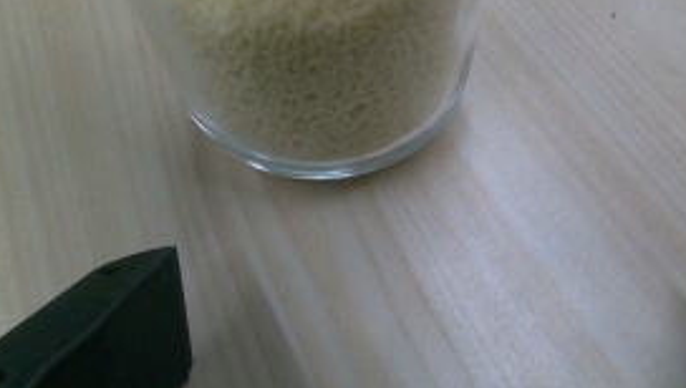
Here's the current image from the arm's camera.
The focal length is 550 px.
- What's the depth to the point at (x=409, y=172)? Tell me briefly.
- Estimated at 6.0 inches.
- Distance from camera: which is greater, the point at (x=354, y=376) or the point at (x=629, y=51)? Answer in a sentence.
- The point at (x=629, y=51) is further.
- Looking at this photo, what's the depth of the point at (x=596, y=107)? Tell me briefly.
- Approximately 6.2 inches.
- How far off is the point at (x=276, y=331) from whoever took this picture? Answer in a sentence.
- It's roughly 5.3 inches from the lens.
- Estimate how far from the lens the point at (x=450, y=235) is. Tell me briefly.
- Looks like 5.6 inches.
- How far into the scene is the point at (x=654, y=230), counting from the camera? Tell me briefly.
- Somewhere near 5.3 inches.
